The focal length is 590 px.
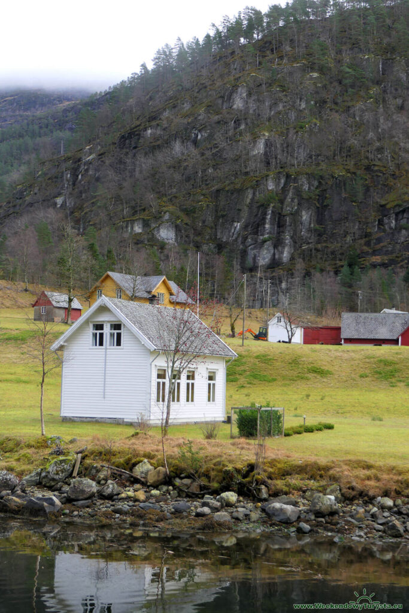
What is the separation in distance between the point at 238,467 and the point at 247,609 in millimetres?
8211

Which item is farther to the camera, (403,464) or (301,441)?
(301,441)

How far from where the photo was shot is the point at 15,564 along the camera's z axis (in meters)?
14.6

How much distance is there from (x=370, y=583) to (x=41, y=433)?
17.0 metres

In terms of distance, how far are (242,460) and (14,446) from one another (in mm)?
9778

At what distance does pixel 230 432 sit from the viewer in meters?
29.2

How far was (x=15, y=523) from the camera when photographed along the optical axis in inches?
734

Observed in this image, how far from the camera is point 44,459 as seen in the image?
22516 mm

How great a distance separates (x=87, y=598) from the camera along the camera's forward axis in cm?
1273

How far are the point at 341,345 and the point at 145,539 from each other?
208ft

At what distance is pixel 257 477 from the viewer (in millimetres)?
19625

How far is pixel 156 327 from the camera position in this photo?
33.1 meters

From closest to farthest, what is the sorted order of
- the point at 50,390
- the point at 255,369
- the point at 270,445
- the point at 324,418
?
the point at 270,445 → the point at 324,418 → the point at 50,390 → the point at 255,369

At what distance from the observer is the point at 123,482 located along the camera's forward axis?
2102cm

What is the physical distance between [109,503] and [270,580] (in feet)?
25.8

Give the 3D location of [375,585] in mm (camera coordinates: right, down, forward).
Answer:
(3879, 6314, 13344)

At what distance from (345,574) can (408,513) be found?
180 inches

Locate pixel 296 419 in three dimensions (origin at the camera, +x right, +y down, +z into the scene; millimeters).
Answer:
(5492, 6802, 35312)

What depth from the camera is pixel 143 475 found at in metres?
21.1

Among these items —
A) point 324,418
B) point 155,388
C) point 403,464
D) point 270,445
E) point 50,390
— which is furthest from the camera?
point 50,390

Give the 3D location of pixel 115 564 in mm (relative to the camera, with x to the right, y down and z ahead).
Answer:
(-2240, 6471, 14789)

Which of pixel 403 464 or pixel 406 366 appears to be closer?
pixel 403 464

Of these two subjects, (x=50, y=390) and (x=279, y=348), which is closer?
(x=50, y=390)
